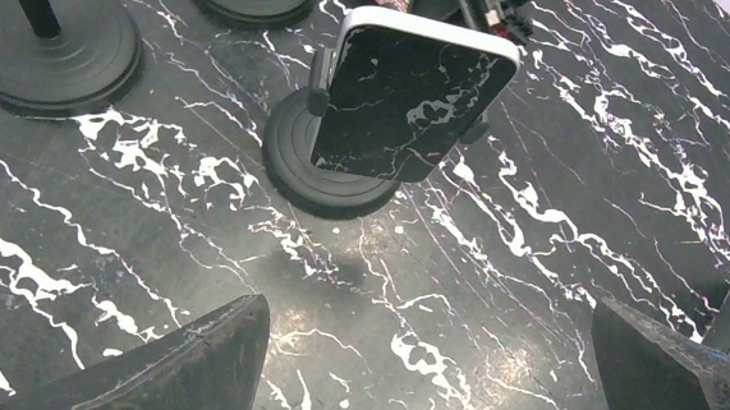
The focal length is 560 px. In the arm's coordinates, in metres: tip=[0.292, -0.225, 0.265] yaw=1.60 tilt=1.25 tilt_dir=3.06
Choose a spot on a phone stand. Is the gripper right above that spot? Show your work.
Phone stand: pixel (54, 65)
Going straight down, the gripper lands at: (311, 391)
Gap right in the image ≈ -0.194 m
Gap up in the image ≈ 0.206 m
Image right, in the arm's axes = (cos(yaw), sin(yaw)) = (cos(1.60), sin(1.60)) = (-0.029, 1.000)
Image up, in the arm's axes = (-sin(yaw), cos(yaw)) = (-1.000, -0.029)
Move = gap right × image right + gap up × image up = -0.194 × (-0.029, 1.000) + 0.206 × (-1.000, -0.029) = (-0.200, -0.200) m
Goal = tip + move = (0.292, -0.225) + (-0.200, -0.200) = (0.092, -0.425) m
Length of the move = √((-0.200)² + (-0.200)²) = 0.283 m
Lined up (within 0.02 m)? 0.283 ≥ 0.02, so no
